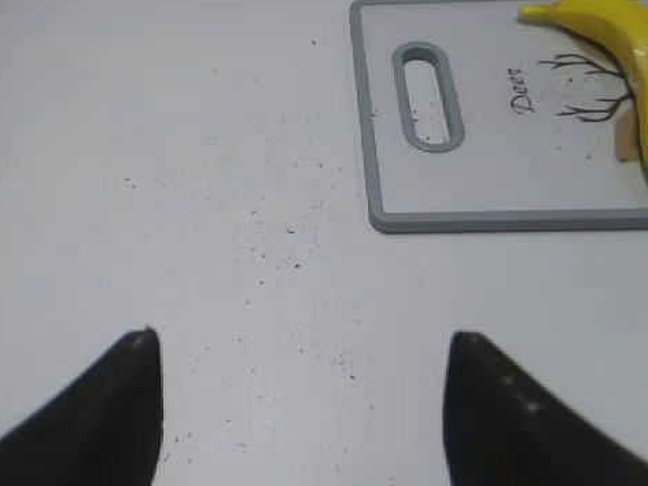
Quick one: depth of the surface at (315, 33)? Report lengths in cm.
Answer: 51.5 centimeters
is the camera less than 30 centimeters away from the surface at (309, 30)
Answer yes or no.
Answer: no
What depth does the camera see the surface at (489, 280) at? Report lengths in cm.
Answer: 39.0 centimeters
I'm trying to figure out if the surface at (29, 179) or the surface at (250, 63) is closer to the camera. Which?
Answer: the surface at (29, 179)
How far is the surface at (309, 30) to the surface at (386, 33)? Report lengths in cm.
Answer: 6.0 centimeters
At what distance from the camera does the surface at (386, 33) appear? Report lengths in cm.
Answer: 50.6 centimeters
Compute the depth of the surface at (430, 88) in camera coordinates. Report lengths in cm.
Answer: 47.7 centimeters
